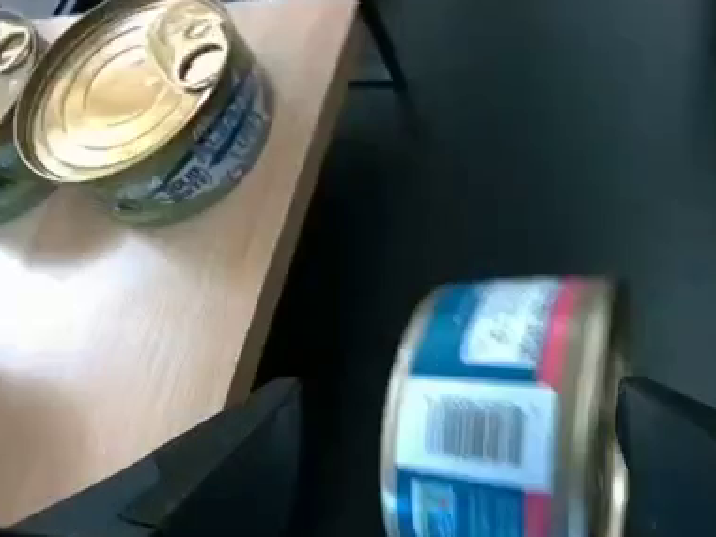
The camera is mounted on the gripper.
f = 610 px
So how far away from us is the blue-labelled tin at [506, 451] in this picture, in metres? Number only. 0.12
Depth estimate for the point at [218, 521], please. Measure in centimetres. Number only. 7
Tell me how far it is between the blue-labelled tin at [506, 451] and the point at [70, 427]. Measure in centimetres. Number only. 15
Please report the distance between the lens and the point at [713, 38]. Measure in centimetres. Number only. 22
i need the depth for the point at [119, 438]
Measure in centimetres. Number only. 19
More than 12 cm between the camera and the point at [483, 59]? Yes.
